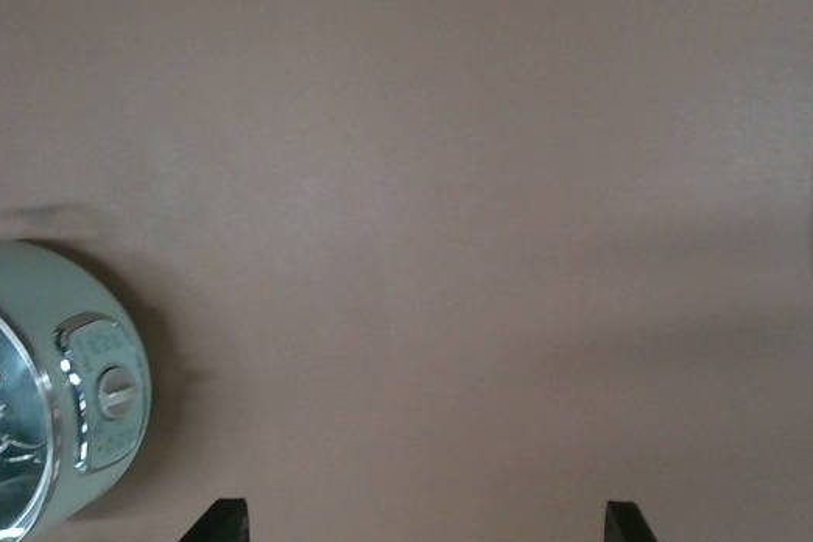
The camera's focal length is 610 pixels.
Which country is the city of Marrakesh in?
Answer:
Morocco
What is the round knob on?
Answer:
The panel of a pale green appliance
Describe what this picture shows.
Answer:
A rounded pale green appliance with a knob and a shiny rim is partly visible at the left of a plain brownish surface, with two dark gripper tips at the bottom edge.
Looking at the image, how far left or right of the fingertips is the spot at x=39, y=393?
Answer:
Left by 28 cm.
Distance from the jaw tips to the spot at x=39, y=393 along the approach axis?
Answer:
24 cm.
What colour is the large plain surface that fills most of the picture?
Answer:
Brownish grey
